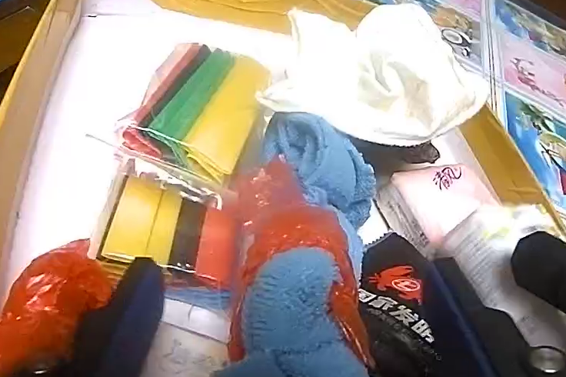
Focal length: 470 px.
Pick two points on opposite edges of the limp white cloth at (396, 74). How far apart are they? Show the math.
True span ≈ 9.0 cm
Opposite edges: (293, 41), (483, 103)
Apparent span = sqrt((483 - 293)^2 + (103 - 41)^2) = 200 px
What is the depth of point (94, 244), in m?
0.14
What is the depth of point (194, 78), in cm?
18.8
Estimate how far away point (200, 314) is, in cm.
14.4
